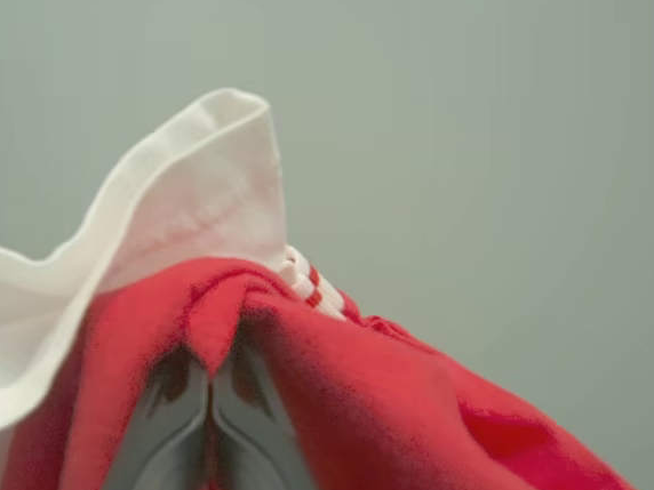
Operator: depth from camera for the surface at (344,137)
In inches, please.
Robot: 21.8 in
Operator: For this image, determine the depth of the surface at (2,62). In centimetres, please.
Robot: 62.0 cm
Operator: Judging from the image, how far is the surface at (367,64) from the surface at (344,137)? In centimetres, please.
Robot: 6.6 cm
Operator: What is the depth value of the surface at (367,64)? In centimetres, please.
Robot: 53.5 cm
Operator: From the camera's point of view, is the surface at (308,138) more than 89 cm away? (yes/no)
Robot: no
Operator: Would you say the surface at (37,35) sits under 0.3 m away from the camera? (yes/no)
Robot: no
